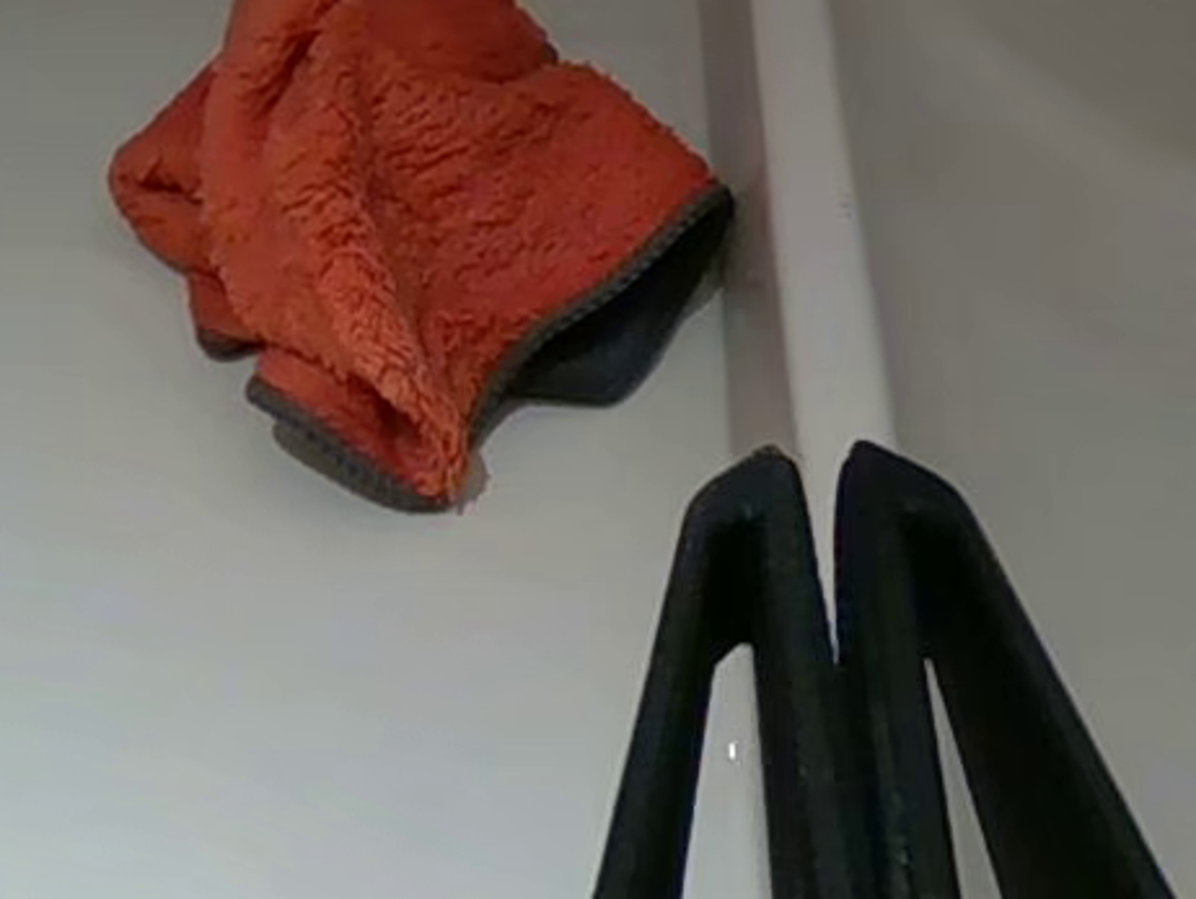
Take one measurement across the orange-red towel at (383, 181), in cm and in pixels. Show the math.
True span ≈ 10.2 cm
Edges: (228, 10), (586, 405)
Span in pixels = sqrt((586 - 228)^2 + (405 - 10)^2) = 533 px
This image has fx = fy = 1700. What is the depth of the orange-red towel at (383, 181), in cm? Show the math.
Distance from the camera = focal length * true span / span in pixels = 1700 * 10.2 / 533 = 32.5 cm
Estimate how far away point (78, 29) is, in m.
0.43
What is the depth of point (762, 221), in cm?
31.0
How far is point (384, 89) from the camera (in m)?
0.32
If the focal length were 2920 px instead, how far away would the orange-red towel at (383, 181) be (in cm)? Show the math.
Distance from the camera = focal length * true span / span in pixels = 2920 * 10.2 / 533 = 55.9 cm
